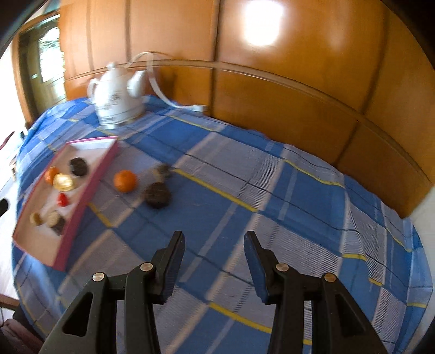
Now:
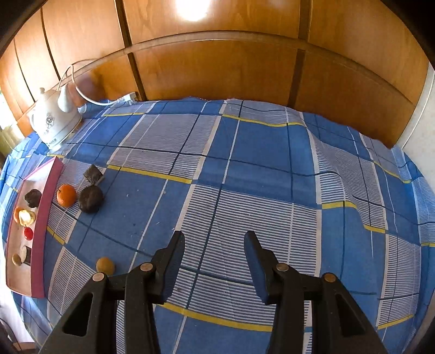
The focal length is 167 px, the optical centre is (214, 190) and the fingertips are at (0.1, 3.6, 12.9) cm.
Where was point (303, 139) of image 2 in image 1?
[341, 199]
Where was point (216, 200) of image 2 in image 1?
[273, 232]
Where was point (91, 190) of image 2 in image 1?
[162, 187]
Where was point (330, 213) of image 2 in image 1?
[347, 262]
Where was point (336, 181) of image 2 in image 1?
[357, 239]
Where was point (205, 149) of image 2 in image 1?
[270, 186]
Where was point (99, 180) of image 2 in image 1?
[167, 180]
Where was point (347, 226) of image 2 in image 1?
[357, 274]
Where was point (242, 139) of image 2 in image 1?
[298, 186]
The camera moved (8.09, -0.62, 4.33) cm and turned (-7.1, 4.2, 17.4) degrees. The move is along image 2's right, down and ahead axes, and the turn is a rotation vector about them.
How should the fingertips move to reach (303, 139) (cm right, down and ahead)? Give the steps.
Same point in image 1: (341, 199)
Lens distortion: too large to triangulate
Depth ≈ 24.1 cm
Right of the camera ≈ 14.9 cm
Down from the camera ≈ -8.4 cm
From the fingertips = (right, down, depth) - fingertips = (14.9, -8.4, 24.1) - (0.1, 3.6, 12.9) = (14.8, -12.0, 11.2) cm
Is that point where the fingertips would close? no
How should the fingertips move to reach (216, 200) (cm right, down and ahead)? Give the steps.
Same point in image 1: (273, 232)
Lens distortion: too large to triangulate
Depth ≈ 20.8 cm
Right of the camera = (x - centre x) * depth / focal length = (216 - 214) * 20.8 / 167 = 0.2 cm
Down from the camera = (y - centre y) * depth / focal length = (200 - 190) * 20.8 / 167 = 1.2 cm
From the fingertips = (right, down, depth) - fingertips = (0.2, 1.2, 20.8) - (0.1, 3.6, 12.9) = (0.1, -2.4, 7.9) cm
Is that point where the fingertips would close? no
